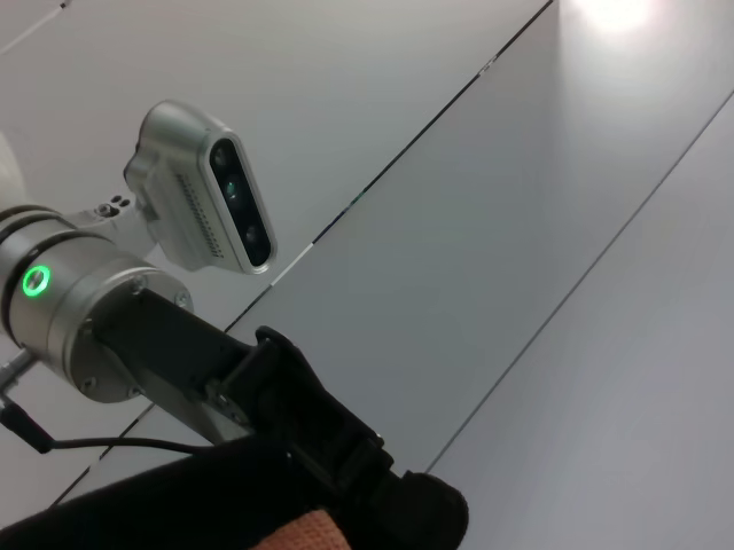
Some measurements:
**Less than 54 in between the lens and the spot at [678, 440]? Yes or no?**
Yes.

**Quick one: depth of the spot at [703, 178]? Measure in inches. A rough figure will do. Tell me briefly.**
The spot at [703, 178] sits about 32 in away.

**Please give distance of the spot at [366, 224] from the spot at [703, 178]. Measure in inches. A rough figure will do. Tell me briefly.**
The distance is about 17 in.

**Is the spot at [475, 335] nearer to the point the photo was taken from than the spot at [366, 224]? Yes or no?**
Yes.

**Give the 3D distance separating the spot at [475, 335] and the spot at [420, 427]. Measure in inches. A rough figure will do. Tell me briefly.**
I get 5 in.

